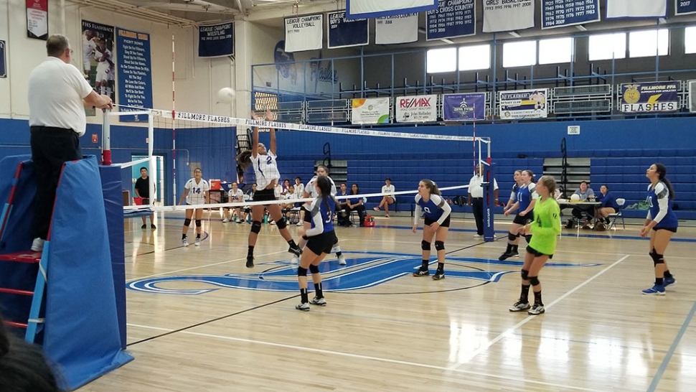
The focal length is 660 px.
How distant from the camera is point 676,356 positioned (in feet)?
17.8

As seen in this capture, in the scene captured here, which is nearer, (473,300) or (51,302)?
(51,302)

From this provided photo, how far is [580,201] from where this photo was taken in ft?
53.9

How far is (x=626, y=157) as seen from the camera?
18031 millimetres

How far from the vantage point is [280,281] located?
363 inches

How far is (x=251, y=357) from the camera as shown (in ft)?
17.9

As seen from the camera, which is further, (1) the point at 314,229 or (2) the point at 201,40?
(2) the point at 201,40

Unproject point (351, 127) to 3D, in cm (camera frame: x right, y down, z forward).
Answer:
(11, -231, 2209)

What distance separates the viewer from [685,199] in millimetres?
17438

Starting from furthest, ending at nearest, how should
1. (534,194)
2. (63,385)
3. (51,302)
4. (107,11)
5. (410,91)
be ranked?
1. (410,91)
2. (107,11)
3. (534,194)
4. (51,302)
5. (63,385)

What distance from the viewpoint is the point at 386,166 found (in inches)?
833

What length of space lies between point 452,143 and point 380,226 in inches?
175

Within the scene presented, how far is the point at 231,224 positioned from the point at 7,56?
26.9ft

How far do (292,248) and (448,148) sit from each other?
10968 mm

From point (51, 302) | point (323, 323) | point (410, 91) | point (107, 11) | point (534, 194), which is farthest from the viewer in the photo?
point (410, 91)

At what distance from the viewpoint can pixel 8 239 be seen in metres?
5.14

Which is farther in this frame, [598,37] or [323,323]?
[598,37]

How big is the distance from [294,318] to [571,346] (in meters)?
2.77

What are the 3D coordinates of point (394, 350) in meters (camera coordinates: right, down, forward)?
(0.40, 1.32, 5.60)

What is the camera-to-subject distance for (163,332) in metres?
6.26

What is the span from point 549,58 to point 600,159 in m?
7.76

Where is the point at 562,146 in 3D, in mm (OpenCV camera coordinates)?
(6111, -1423, 18734)

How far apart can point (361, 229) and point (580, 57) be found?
12.8 metres
